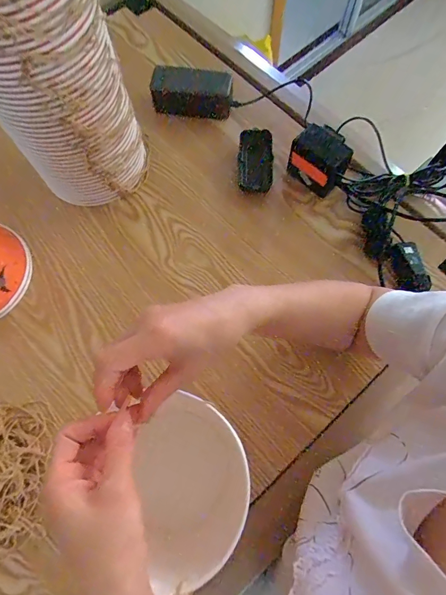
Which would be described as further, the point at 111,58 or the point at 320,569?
the point at 111,58

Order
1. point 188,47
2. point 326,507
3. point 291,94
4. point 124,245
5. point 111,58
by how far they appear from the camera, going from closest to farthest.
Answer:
point 326,507, point 111,58, point 124,245, point 291,94, point 188,47

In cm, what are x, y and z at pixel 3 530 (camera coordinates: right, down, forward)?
(-23.9, 25.4, 38.8)

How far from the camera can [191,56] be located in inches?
26.69

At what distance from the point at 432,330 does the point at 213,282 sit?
283 millimetres

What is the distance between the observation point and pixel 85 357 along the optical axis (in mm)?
473

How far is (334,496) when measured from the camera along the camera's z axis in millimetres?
371

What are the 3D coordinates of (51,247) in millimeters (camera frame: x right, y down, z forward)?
(-259, -76, 535)

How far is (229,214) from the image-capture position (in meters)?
0.548

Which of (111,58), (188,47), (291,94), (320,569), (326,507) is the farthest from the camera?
(188,47)

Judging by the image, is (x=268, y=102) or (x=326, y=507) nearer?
(x=326, y=507)

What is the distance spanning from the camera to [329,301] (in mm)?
430

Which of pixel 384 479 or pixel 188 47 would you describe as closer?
pixel 384 479

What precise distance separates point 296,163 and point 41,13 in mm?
358

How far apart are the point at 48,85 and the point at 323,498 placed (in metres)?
0.509

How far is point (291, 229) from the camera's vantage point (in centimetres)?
54.1

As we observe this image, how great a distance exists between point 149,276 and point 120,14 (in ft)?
1.758

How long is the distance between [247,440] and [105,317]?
249 mm

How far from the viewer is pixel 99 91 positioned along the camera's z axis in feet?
1.305

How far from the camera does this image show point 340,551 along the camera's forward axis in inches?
12.44

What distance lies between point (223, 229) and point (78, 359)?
0.907ft

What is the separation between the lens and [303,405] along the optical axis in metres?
0.458

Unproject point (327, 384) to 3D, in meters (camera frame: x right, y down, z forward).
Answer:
(0.134, 0.111, 0.455)
